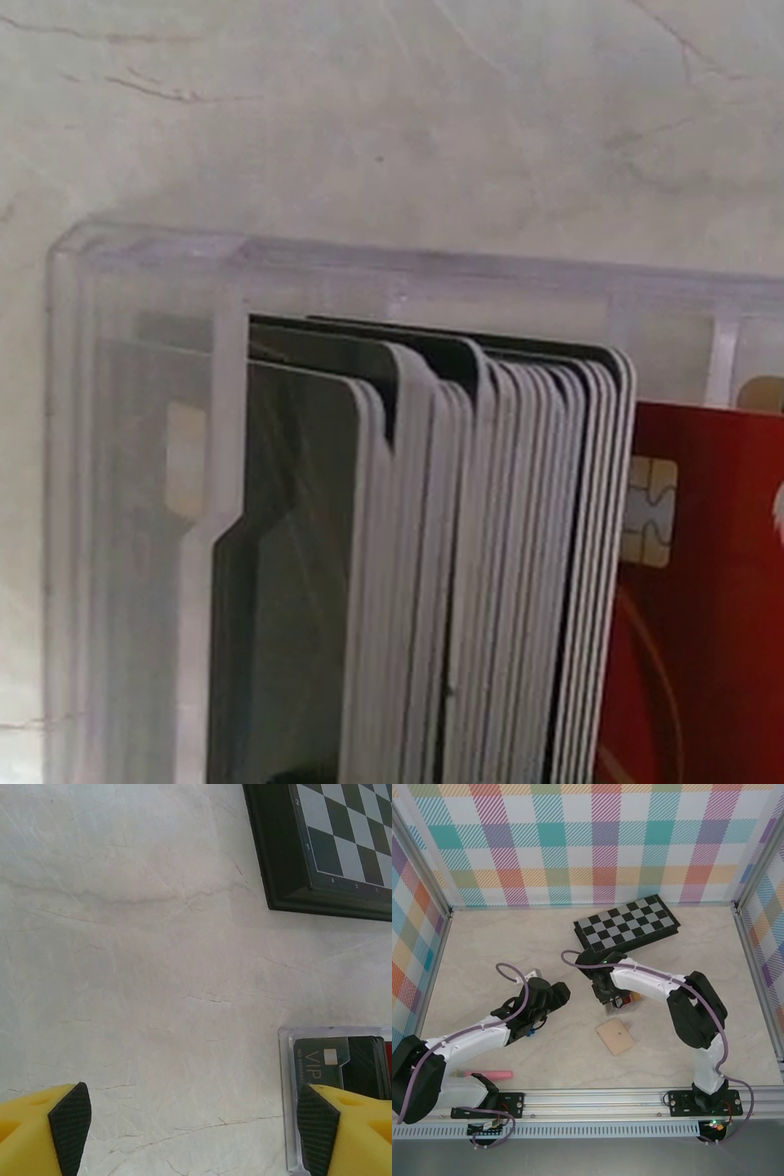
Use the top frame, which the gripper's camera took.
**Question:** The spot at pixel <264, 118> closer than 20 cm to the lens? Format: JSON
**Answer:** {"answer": true}

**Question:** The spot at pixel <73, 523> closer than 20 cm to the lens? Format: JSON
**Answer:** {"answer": true}

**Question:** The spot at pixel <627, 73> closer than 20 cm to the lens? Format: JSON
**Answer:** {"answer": true}

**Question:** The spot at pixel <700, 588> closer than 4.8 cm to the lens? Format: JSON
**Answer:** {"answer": false}

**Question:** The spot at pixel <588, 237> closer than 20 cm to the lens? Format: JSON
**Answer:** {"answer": true}

